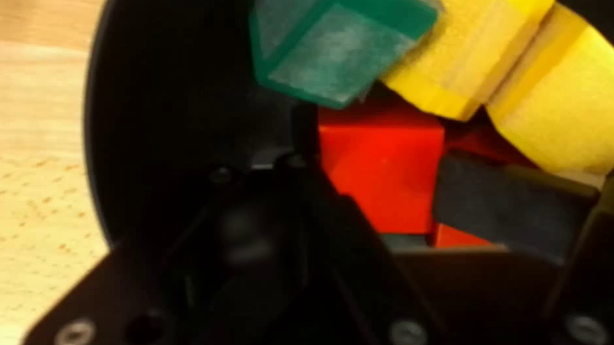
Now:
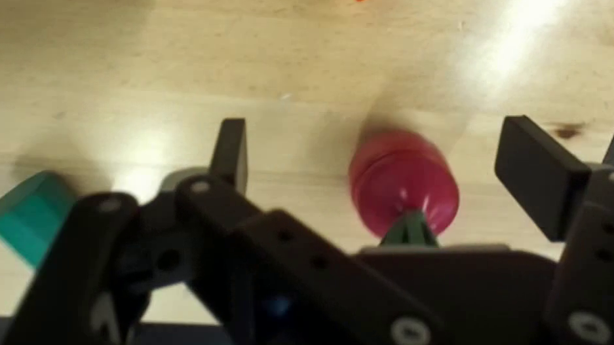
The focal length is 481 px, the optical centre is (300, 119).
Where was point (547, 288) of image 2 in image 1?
on the gripper
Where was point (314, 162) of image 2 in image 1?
out of view
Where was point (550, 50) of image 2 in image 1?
out of view
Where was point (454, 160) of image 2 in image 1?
out of view
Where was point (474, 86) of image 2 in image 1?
out of view
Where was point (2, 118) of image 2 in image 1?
out of view
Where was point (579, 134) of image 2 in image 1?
out of view
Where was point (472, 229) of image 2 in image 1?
out of view
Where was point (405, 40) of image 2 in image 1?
out of view
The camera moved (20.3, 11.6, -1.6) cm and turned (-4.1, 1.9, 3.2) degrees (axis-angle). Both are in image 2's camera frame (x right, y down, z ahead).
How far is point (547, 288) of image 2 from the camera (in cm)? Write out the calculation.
Match in image 1: it moves with the camera, so can't triangulate
Estimated depth ≈ 7.8 cm
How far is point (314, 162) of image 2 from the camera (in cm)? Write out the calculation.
Match in image 1: out of view, so can't triangulate
Estimated depth ≈ 27.1 cm
